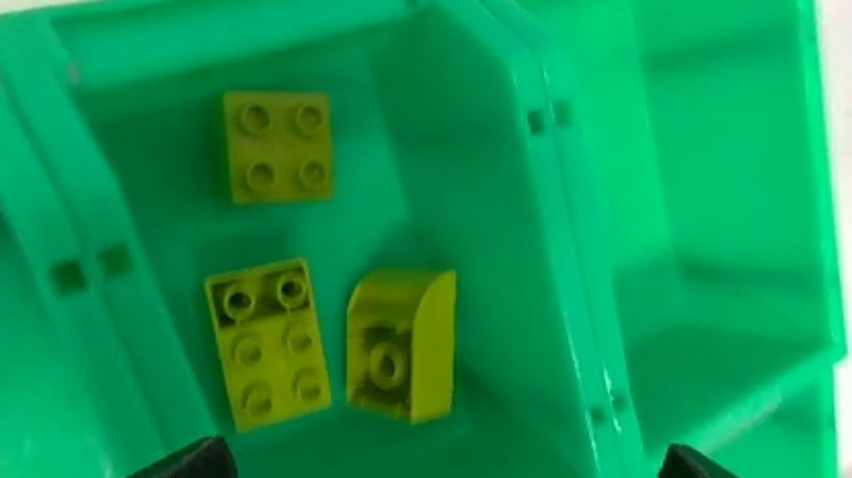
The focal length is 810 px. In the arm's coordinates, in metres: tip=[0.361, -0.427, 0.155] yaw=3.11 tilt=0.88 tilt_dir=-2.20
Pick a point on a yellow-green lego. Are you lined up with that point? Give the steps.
Yellow-green lego: pixel (261, 306)
Where the gripper would land, going straight down: (250, 357)
Error right in the image ≈ 0.006 m
Error up in the image ≈ 0.014 m
Image right, in the arm's axes = (cos(yaw), sin(yaw)) = (cos(3.11), sin(3.11)) = (-1.000, 0.032)
Image up, in the arm's axes = (-sin(yaw), cos(yaw)) = (-0.032, -1.000)
Move = error right * image right + error up * image up = 0.006 * (-1.000, 0.032) + 0.014 * (-0.032, -1.000) = (-0.006, -0.014) m
New position = tip + move = (0.361, -0.427) + (-0.006, -0.014) = (0.355, -0.441) m
Distance to move = sqrt((-0.006)^2 + (-0.014)^2) = 0.015 m
Lined up (within 0.02 m)? 0.015 < 0.02, so yes
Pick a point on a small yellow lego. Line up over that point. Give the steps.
Small yellow lego: pixel (280, 132)
Where the gripper would land, going straight down: (250, 357)
Error right in the image ≈ 0.012 m
Error up in the image ≈ 0.065 m
Image right, in the arm's axes = (cos(yaw), sin(yaw)) = (cos(3.11), sin(3.11)) = (-1.000, 0.032)
Image up, in the arm's axes = (-sin(yaw), cos(yaw)) = (-0.032, -1.000)
Move = error right * image right + error up * image up = 0.012 * (-1.000, 0.032) + 0.065 * (-0.032, -1.000) = (-0.014, -0.065) m
New position = tip + move = (0.361, -0.427) + (-0.014, -0.065) = (0.347, -0.492) m
Distance to move = sqrt((-0.014)^2 + (-0.065)^2) = 0.066 m
Already lined up (within 0.02 m)? 0.066 >= 0.02, so no
